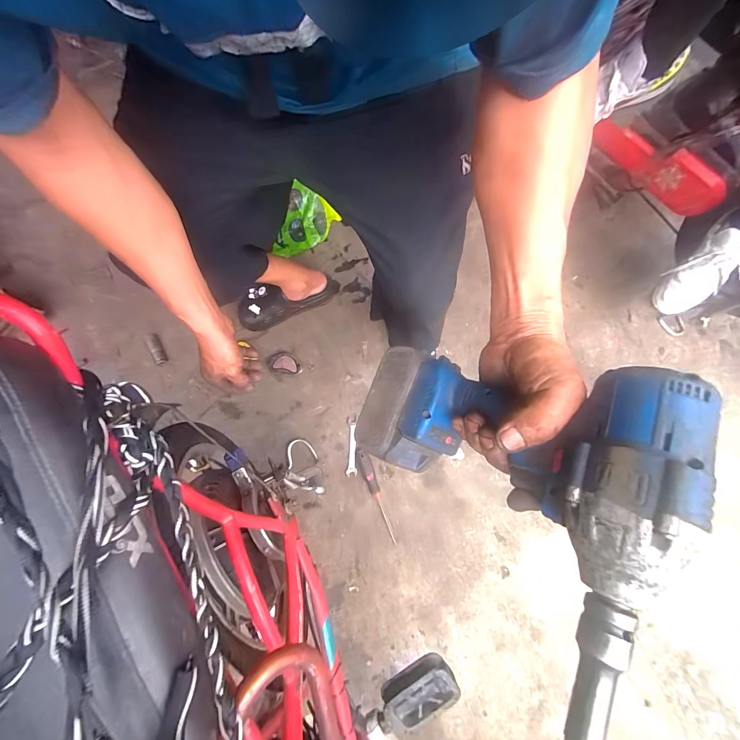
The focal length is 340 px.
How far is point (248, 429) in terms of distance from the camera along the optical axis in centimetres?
83.4

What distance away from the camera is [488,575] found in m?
0.787

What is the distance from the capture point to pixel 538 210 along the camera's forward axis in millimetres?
244

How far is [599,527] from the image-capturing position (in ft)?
0.555

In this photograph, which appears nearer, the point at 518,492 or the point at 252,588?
the point at 518,492

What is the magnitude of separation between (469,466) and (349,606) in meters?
0.426

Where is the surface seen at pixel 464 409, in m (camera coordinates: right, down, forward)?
(0.080, 0.034, 0.284)

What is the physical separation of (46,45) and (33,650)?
1.268 feet

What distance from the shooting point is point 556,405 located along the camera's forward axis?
8.15 inches

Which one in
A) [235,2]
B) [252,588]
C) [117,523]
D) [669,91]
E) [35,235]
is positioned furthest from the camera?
[35,235]

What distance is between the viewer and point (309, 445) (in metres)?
0.828

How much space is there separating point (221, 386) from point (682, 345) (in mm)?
1234

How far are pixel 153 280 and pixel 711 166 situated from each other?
1.006m

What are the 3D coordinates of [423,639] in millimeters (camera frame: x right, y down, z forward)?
(120, 602, 749)

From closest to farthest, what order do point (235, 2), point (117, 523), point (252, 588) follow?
point (235, 2)
point (117, 523)
point (252, 588)

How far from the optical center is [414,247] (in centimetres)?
40.8

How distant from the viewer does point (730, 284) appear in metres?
0.805

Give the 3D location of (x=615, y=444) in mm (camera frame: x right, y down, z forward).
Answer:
(130, 39, 178)

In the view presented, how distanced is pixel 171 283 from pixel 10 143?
0.508ft

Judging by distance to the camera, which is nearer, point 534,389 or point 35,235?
point 534,389

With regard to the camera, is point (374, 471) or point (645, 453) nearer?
point (645, 453)

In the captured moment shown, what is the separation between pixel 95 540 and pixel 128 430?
0.274 feet

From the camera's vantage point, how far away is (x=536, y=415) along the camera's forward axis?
208 mm
